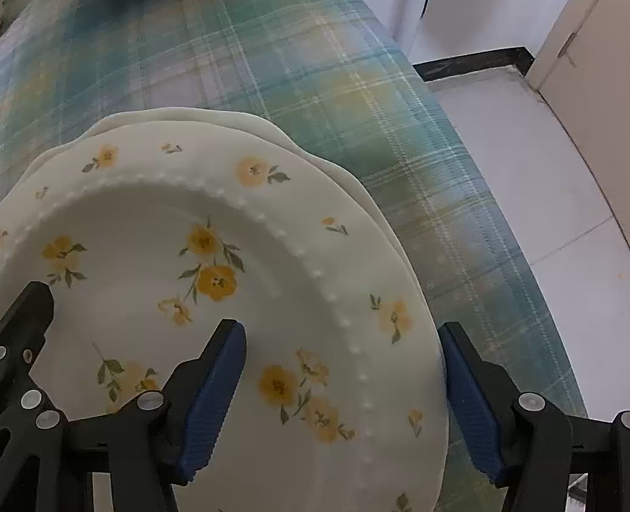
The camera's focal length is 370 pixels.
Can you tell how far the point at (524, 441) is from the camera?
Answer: 64 millimetres
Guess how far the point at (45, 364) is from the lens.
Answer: 121 millimetres
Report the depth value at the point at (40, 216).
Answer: 114 millimetres
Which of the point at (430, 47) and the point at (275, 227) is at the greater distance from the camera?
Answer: The point at (430, 47)
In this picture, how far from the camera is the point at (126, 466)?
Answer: 57 millimetres
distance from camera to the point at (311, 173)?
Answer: 114 millimetres
